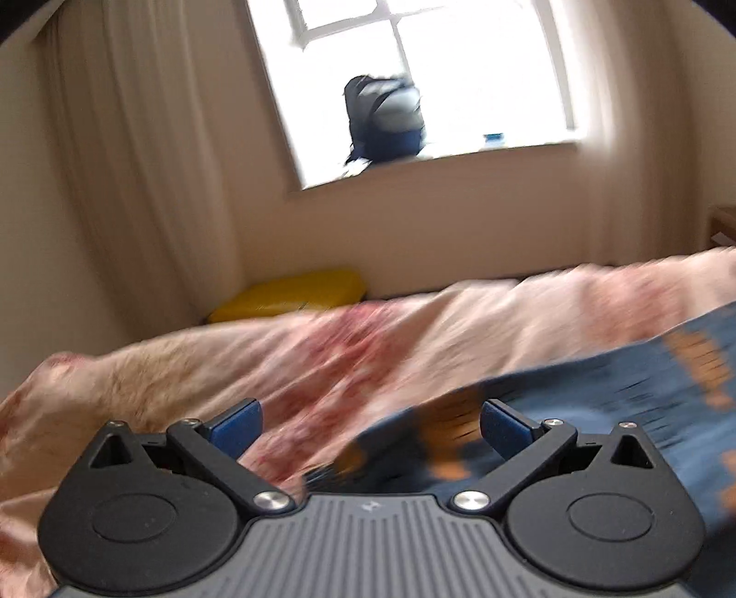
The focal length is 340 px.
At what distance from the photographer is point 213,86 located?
118.7 cm

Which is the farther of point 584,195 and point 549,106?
point 549,106

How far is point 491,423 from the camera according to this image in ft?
0.422

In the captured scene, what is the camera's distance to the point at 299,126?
143.1 cm

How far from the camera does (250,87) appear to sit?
1210 mm

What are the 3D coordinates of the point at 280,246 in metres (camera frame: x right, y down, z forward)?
(-0.421, -0.334, 1.576)

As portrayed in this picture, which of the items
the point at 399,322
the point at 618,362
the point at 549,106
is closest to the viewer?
the point at 618,362

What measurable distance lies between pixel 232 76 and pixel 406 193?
97.8 centimetres

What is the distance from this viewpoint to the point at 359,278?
1.542 metres

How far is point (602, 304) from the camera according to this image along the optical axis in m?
0.280

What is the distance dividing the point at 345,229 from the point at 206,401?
1301 mm

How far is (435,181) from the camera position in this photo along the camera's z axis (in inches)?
53.52

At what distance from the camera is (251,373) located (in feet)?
1.040

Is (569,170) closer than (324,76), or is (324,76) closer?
(569,170)

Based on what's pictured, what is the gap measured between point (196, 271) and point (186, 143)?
64.0 cm

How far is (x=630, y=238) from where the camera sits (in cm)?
119.8

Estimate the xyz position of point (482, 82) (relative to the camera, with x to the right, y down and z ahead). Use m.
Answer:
(0.674, -1.407, 1.633)

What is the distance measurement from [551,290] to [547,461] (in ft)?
0.952

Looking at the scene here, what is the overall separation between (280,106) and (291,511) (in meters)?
1.580

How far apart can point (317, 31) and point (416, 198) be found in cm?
142.3

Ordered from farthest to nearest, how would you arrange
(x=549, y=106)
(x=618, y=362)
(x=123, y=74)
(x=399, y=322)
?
(x=549, y=106), (x=123, y=74), (x=399, y=322), (x=618, y=362)

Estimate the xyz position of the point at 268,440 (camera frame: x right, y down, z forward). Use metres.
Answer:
(-0.079, 0.096, 0.249)

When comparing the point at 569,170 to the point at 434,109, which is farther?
the point at 434,109
